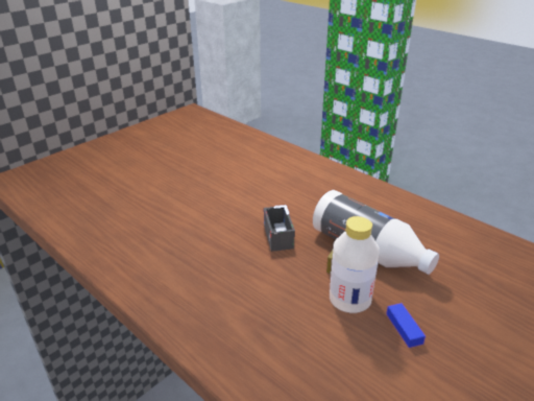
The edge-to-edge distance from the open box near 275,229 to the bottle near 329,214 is 32 mm.
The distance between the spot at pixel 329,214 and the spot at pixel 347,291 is 143 mm.
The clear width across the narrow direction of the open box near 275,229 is 29 mm.
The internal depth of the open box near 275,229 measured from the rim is 31 mm.
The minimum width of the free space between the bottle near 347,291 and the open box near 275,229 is 95 mm.
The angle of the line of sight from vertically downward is 57 degrees.
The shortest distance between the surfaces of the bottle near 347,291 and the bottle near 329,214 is 36 mm.
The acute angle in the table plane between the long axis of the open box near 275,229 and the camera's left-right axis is 80 degrees.
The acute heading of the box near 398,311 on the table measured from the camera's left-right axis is 74 degrees.
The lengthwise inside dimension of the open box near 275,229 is 60 mm.
